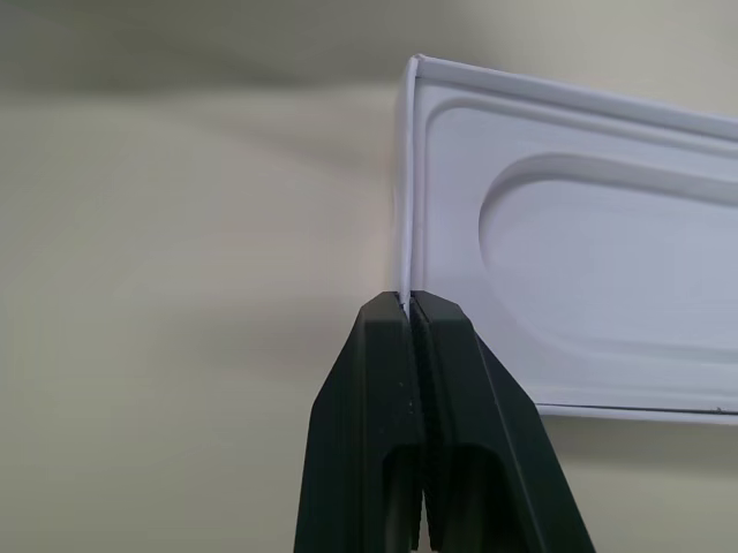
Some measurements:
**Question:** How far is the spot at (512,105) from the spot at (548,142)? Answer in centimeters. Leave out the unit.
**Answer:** 1.4

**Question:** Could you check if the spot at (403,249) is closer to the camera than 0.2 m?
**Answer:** yes

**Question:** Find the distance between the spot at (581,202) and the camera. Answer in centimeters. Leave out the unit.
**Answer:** 12.6

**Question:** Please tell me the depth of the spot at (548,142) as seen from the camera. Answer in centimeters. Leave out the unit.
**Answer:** 12.3

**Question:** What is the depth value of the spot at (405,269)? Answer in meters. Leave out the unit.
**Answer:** 0.103

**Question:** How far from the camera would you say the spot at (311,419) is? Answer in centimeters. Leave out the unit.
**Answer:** 6.4

